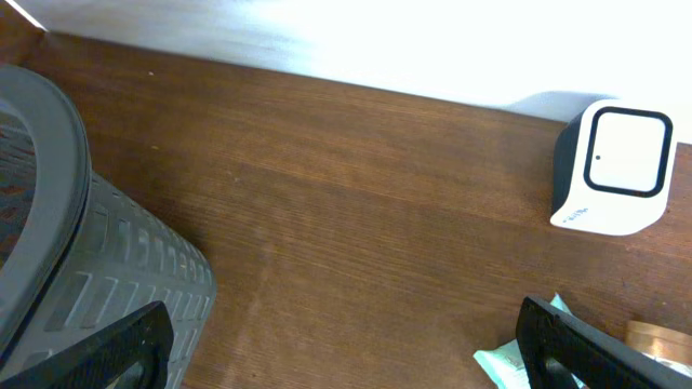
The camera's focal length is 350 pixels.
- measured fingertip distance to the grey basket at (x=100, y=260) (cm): 15.8
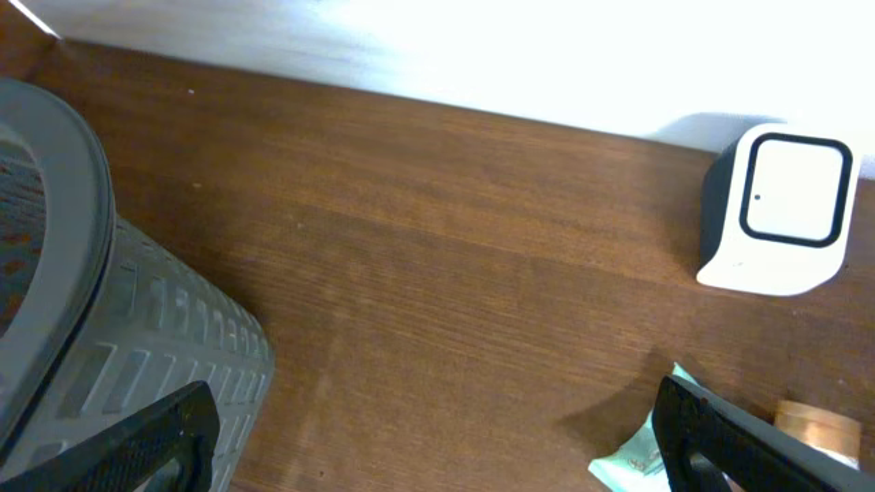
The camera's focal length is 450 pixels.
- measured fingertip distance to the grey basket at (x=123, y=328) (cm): 16.2
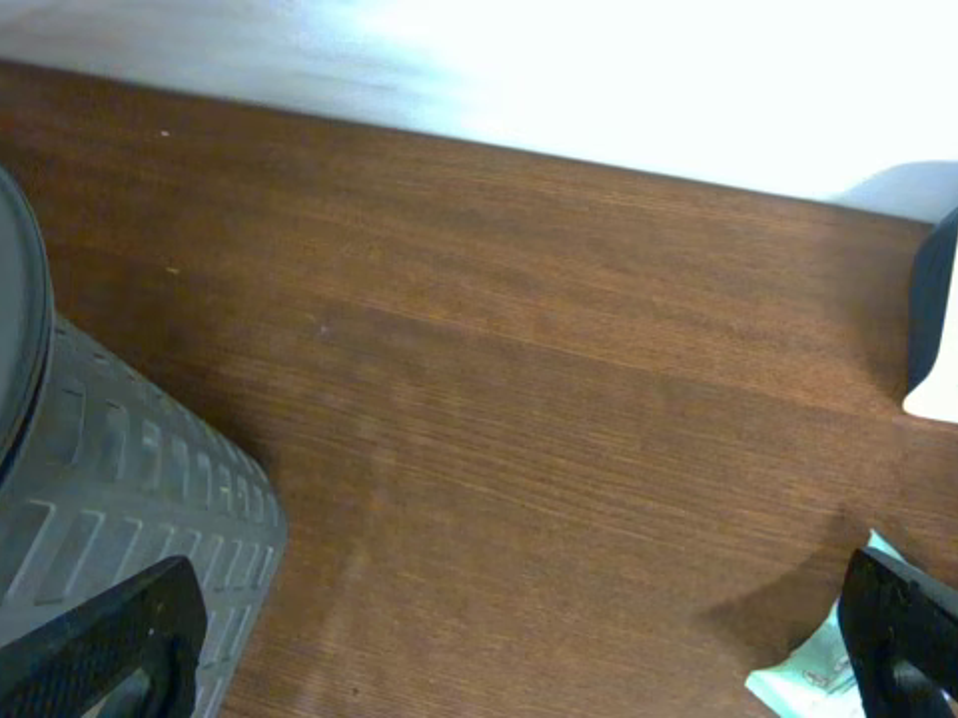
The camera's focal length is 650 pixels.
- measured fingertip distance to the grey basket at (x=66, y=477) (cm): 15.6
